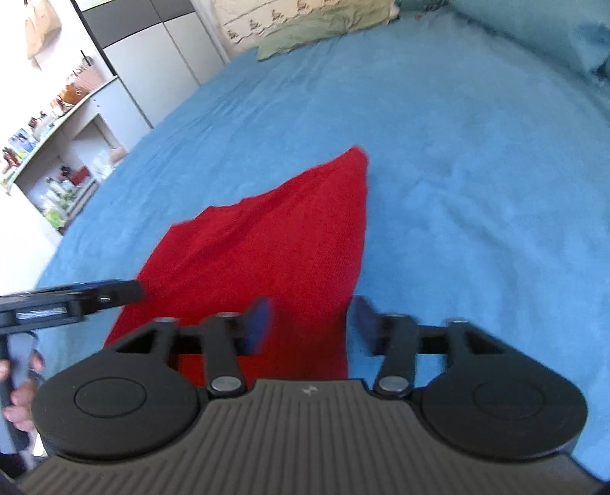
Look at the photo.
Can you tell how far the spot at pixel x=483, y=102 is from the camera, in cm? 32.8 centimeters
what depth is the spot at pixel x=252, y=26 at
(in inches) 46.4 inches
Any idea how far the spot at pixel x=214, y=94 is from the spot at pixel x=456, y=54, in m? 0.847 meters
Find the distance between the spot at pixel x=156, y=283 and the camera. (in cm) 23.3 centimeters
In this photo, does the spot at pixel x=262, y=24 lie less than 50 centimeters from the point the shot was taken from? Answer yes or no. no
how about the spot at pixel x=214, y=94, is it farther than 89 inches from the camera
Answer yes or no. no
